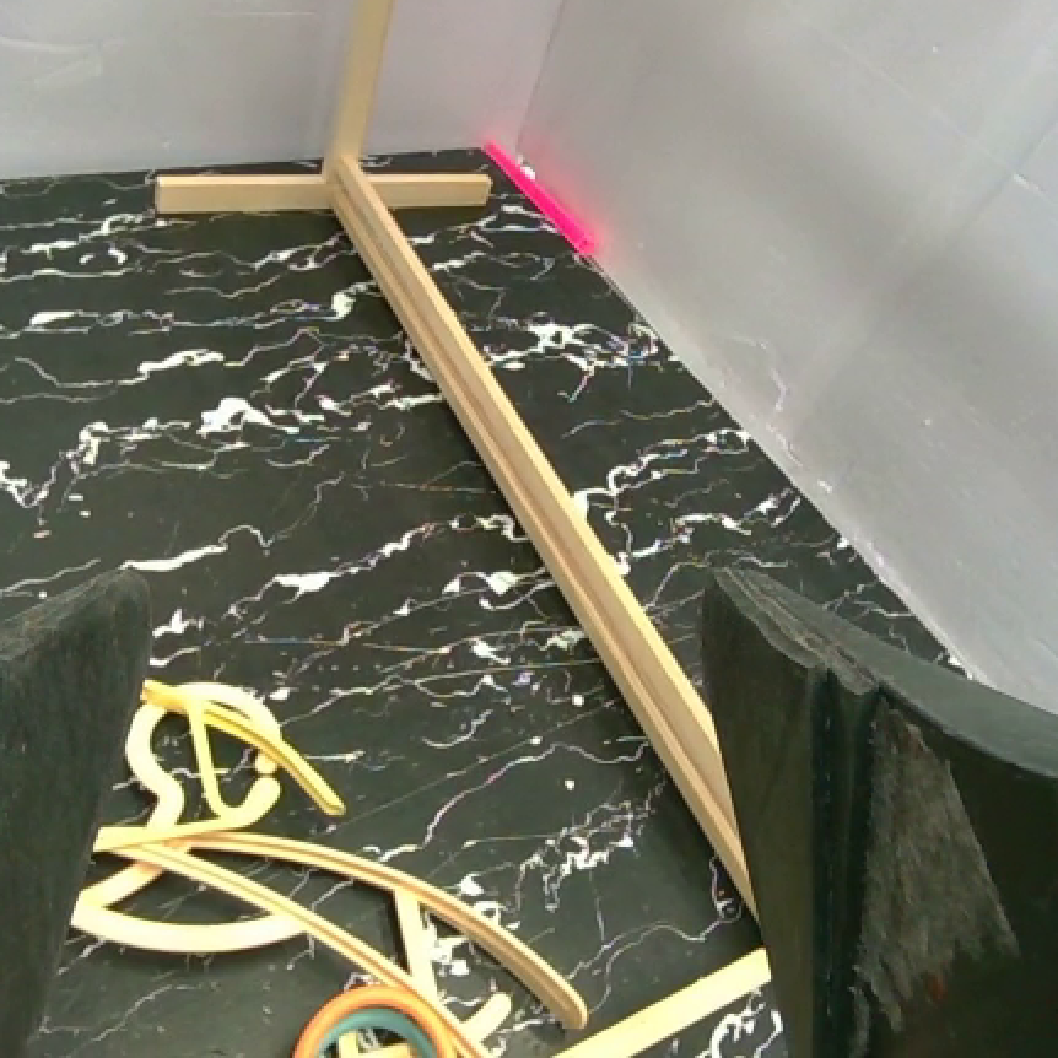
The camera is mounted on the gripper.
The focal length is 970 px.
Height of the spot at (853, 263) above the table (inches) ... 5.2
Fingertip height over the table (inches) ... 11.7
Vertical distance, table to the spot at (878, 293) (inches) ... 5.1
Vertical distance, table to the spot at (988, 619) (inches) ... 1.0
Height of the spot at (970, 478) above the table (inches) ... 3.3
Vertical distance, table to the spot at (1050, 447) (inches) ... 5.1
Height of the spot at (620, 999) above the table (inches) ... 0.0
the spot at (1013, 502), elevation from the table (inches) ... 3.6
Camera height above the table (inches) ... 16.4
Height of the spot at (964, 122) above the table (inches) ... 9.4
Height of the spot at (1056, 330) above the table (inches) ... 7.2
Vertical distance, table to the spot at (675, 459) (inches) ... 0.0
